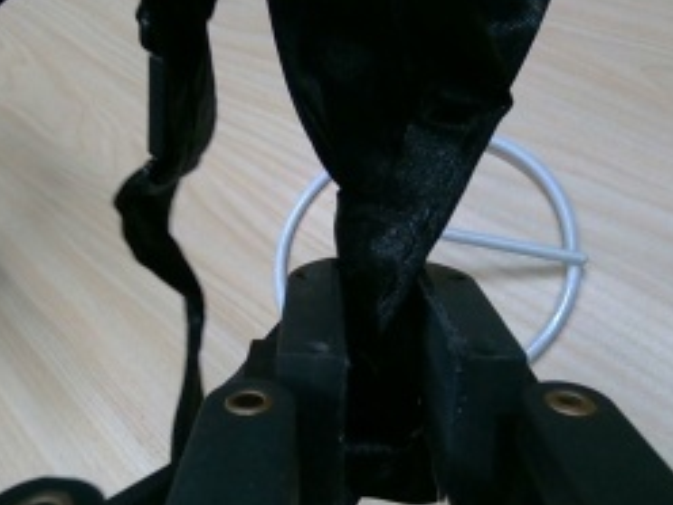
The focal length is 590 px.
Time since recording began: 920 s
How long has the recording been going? 920 s
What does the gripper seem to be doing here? It seems to be holding or handling a piece of black, shiny, fabric-like material above a table.
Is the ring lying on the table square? No, it's round.
What is the direct line distance between pixel column 128, row 384 and the spot seen at column 402, row 99, in centimeters? Best guess: 24.2 centimetres.
How far away does pixel column 565, row 115 sit from the point where this was shot, in centimeters? About 28.1 centimetres from the camera.
camera to the spot seen at column 402, row 99 distance pls
I need it in centimeters. The camera is 8.1 centimetres from the spot seen at column 402, row 99.
Between pixel column 128, row 384 and pixel column 232, row 422, which is nearer the lens? pixel column 232, row 422
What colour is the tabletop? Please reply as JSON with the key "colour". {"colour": "light beige"}
